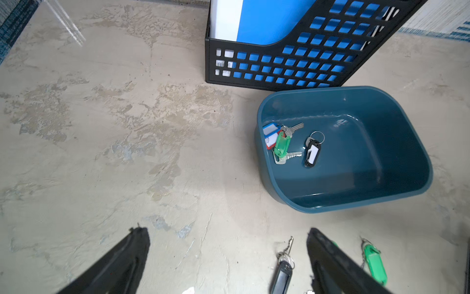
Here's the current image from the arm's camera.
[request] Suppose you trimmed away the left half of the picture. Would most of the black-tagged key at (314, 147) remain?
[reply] Yes
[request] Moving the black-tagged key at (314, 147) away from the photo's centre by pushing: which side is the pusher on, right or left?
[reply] Left
